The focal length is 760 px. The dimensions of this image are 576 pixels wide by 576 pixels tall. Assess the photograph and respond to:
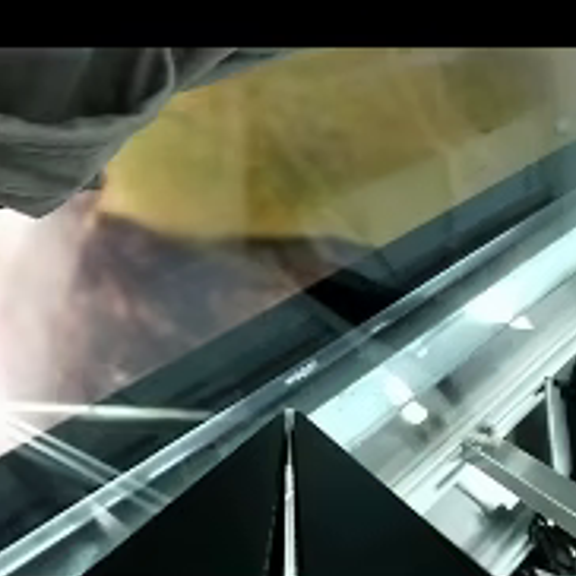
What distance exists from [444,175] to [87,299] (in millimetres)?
297

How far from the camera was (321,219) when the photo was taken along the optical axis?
47.3 centimetres

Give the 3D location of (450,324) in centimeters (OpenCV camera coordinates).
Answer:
(11.9, 2.7, 55.7)

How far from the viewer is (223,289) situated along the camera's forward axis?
1.390 feet

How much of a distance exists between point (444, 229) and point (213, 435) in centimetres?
24.5

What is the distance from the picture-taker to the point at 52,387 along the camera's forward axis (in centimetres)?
35.7

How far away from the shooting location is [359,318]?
0.507 meters

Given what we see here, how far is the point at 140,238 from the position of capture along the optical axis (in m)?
0.383

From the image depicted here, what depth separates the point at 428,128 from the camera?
0.537 meters

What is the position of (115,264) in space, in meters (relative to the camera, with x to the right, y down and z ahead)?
(-0.085, -0.012, 0.374)

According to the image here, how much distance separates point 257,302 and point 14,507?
0.173m

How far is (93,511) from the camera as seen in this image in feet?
1.229

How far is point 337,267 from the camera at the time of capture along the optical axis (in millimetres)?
487

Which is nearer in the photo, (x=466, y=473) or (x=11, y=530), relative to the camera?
(x=11, y=530)

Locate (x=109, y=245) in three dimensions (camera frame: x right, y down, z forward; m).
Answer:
(-0.087, -0.021, 0.370)

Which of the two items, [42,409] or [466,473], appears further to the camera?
[466,473]

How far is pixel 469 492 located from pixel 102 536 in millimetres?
312

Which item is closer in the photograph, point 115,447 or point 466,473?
point 115,447

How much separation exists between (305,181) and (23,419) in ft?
0.698

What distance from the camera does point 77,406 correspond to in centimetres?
36.8

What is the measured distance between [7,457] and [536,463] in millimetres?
352
